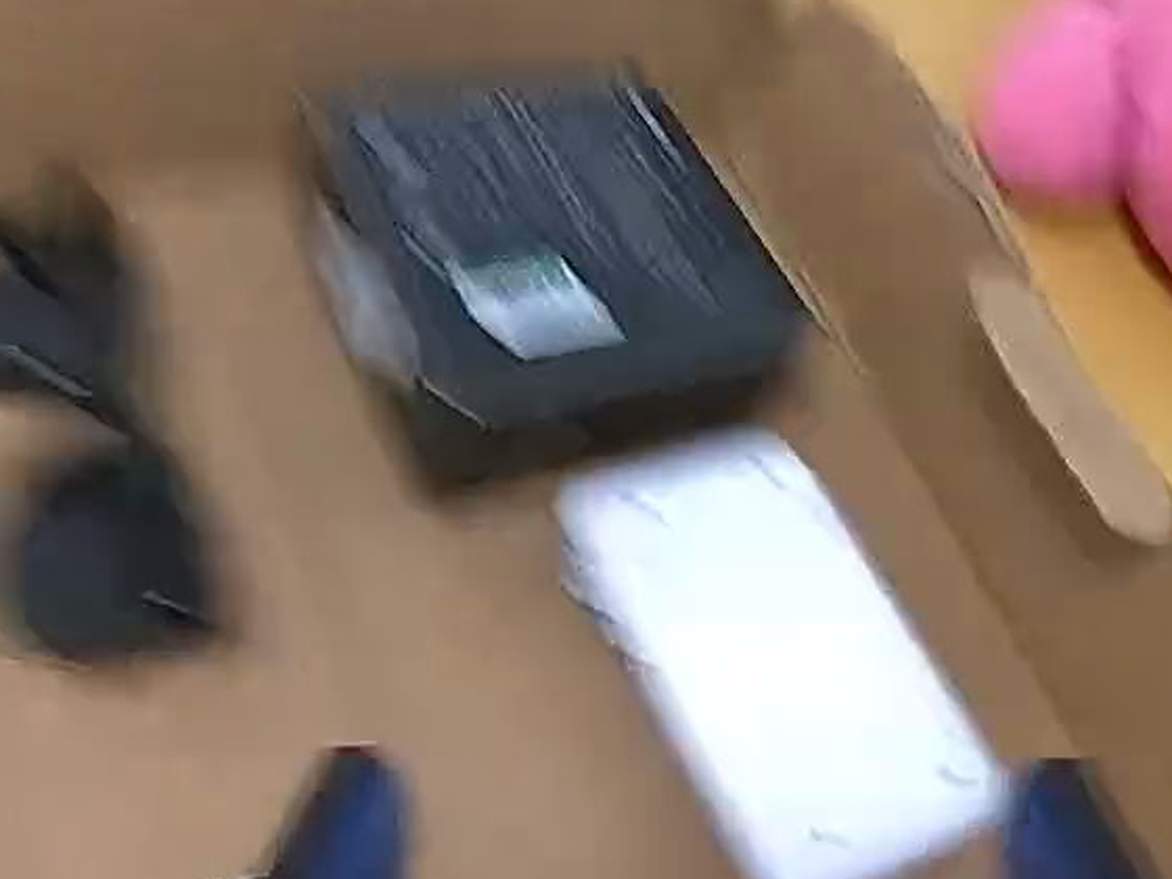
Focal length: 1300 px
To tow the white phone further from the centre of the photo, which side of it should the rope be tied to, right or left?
Right
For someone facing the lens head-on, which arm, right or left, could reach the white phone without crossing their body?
Left
